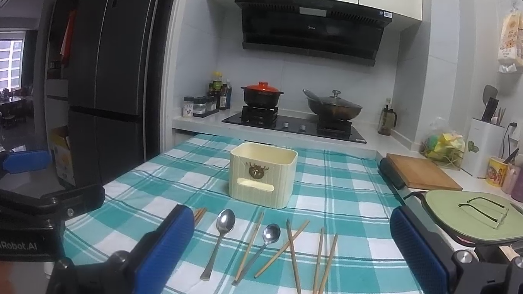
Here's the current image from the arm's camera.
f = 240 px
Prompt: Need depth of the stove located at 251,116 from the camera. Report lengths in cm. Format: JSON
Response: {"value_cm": 129.6}

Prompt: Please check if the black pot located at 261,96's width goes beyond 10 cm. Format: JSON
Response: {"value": true}

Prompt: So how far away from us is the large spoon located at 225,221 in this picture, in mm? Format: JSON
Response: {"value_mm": 464}

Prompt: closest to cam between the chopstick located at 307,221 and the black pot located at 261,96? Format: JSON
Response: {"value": "chopstick"}

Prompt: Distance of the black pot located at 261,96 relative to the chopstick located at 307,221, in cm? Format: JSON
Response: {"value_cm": 87.6}

